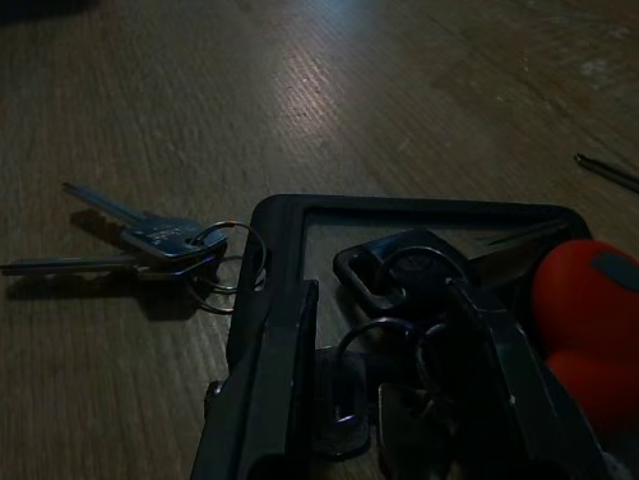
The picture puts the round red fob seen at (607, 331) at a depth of 11 centimeters.
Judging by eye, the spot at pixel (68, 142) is 20 centimeters from the camera.
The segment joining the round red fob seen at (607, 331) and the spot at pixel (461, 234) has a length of 6 centimeters.
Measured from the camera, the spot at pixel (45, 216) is 17 centimeters away.
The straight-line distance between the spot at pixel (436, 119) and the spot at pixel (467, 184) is 5 centimeters.
